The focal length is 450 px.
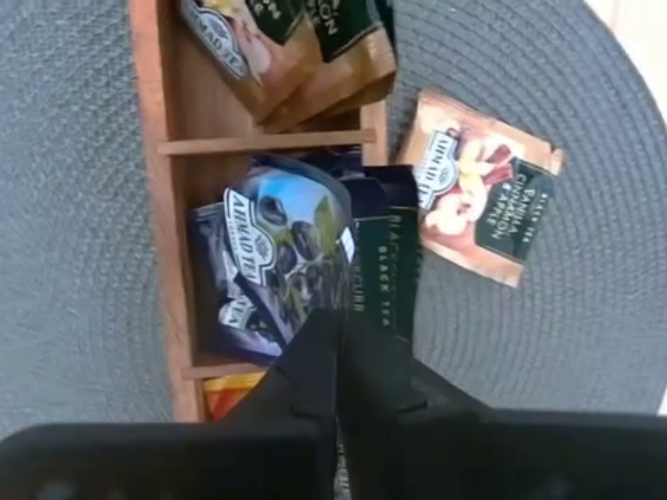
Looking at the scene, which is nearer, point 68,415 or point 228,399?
point 228,399

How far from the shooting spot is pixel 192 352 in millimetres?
150

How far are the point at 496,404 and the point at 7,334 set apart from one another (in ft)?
0.76

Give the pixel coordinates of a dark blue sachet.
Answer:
(384, 264)

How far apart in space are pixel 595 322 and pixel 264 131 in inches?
7.26

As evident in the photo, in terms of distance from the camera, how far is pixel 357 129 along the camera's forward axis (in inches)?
5.79

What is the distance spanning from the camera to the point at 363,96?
0.14m

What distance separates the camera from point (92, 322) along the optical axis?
0.19 m

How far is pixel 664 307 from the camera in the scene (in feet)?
0.78

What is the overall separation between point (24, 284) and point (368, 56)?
6.58 inches

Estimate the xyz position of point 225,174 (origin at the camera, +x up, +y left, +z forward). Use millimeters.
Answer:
(30, 43, 176)

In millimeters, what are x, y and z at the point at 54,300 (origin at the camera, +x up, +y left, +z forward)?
(-22, 121, 184)

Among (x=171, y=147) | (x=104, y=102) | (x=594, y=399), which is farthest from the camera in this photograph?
(x=594, y=399)

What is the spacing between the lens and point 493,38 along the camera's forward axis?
7.92 inches

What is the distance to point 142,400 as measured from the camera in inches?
7.79

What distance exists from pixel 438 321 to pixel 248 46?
0.478 ft

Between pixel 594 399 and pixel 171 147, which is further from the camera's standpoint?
pixel 594 399

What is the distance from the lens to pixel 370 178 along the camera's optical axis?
139 mm
